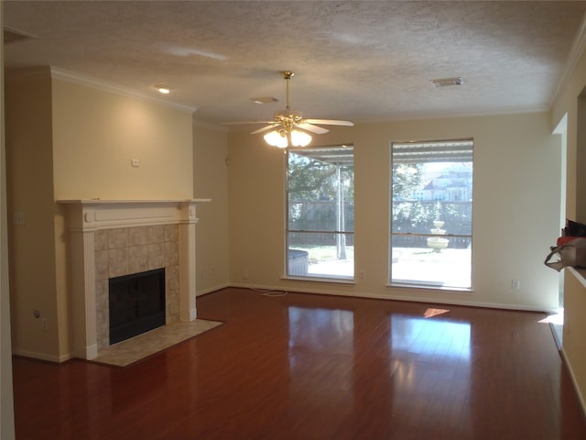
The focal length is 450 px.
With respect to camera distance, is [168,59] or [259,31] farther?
[168,59]

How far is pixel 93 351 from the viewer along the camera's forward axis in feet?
13.5

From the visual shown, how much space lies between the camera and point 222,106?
5465mm

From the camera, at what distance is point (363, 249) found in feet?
21.7

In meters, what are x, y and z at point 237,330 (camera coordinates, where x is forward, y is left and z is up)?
(4.98, 0.61, -1.21)

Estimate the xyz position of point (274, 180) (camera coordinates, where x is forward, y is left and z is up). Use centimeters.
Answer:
(713, 30, 63)

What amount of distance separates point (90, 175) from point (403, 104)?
3.58m

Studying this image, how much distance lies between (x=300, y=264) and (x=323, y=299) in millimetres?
806

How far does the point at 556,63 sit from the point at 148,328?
462 centimetres

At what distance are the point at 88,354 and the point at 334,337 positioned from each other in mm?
2363

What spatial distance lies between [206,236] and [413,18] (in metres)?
4.81

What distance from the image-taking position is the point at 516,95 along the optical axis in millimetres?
4949

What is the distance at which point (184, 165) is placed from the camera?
17.8 feet

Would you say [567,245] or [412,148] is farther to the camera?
[412,148]

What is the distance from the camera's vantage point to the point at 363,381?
3.57 m

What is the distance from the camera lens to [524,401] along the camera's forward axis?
3.22 metres

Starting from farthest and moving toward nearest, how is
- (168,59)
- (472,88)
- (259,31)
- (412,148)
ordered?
(412,148), (472,88), (168,59), (259,31)

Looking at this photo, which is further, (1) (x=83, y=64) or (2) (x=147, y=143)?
(2) (x=147, y=143)

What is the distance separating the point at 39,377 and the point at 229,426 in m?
1.85

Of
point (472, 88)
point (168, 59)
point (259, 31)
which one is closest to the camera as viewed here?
point (259, 31)

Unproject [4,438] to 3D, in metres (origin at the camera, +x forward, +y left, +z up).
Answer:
(1.03, 0.65, -0.49)

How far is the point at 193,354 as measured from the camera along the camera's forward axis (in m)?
4.23

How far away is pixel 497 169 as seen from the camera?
19.2 feet
